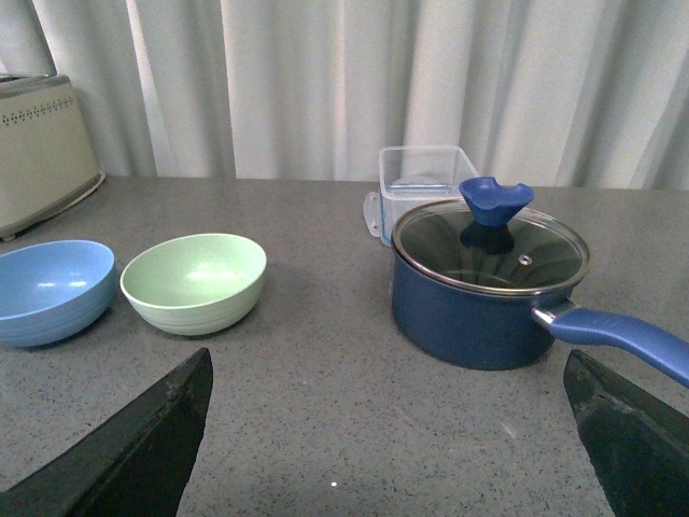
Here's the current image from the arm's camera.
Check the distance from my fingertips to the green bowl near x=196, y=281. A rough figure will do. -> ~40 centimetres
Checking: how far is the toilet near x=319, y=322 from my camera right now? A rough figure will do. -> not in this picture
